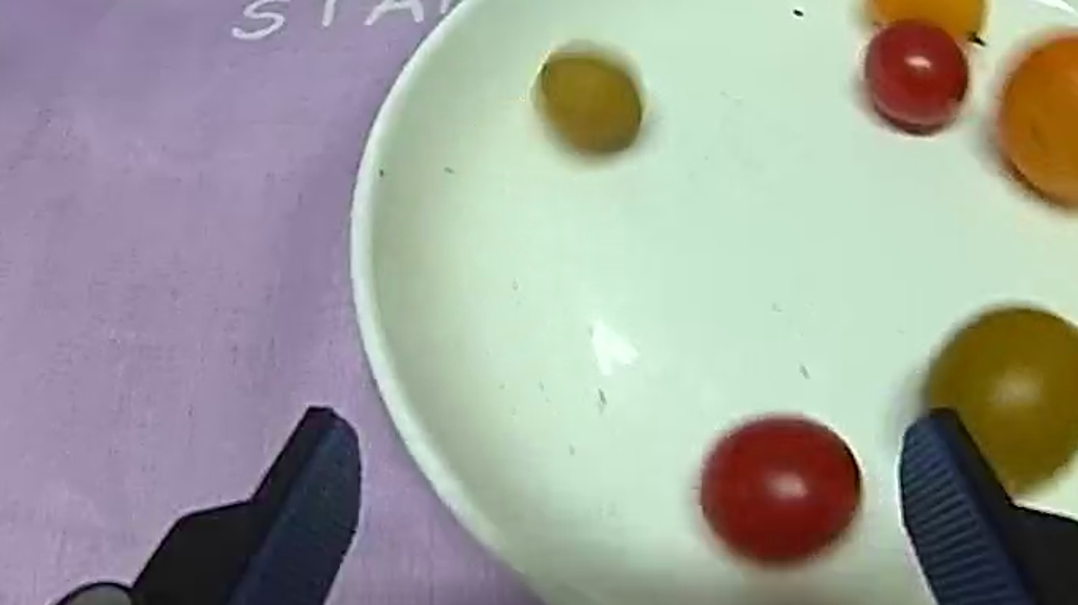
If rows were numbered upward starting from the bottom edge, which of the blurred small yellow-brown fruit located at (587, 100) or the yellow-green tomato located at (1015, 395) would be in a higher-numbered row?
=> the blurred small yellow-brown fruit
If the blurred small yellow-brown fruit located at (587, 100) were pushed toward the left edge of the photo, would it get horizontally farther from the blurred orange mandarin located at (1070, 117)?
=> yes
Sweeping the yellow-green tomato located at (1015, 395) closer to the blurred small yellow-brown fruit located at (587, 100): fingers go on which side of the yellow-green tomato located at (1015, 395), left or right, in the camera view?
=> right
